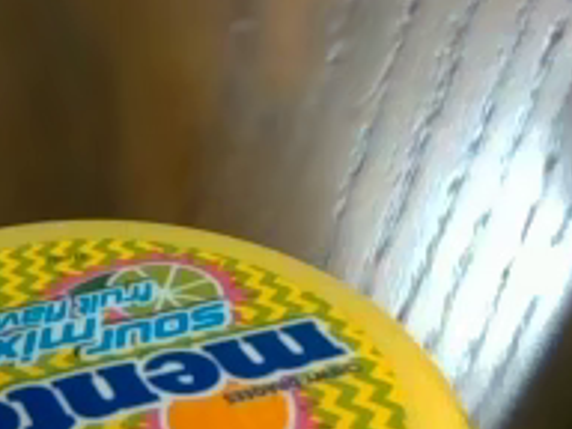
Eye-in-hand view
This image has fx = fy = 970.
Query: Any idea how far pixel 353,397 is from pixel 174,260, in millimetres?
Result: about 20 millimetres
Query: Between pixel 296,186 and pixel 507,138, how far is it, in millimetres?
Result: about 20 millimetres
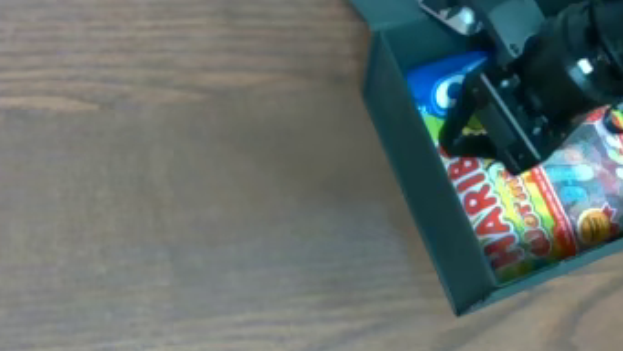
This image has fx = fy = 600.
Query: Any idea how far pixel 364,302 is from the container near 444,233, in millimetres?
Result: about 71 millimetres
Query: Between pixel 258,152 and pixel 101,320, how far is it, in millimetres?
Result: about 147 millimetres
